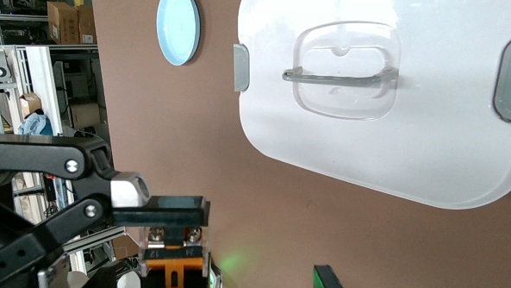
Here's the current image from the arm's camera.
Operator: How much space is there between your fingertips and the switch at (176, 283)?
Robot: 2.9 centimeters
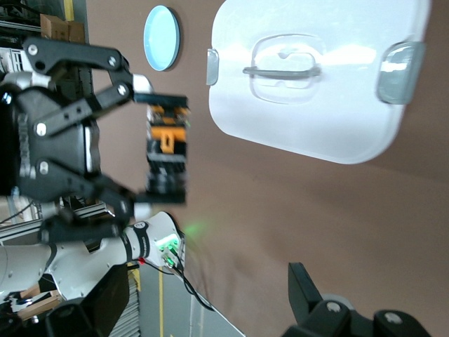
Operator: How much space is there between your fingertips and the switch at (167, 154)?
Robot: 9.1 centimeters
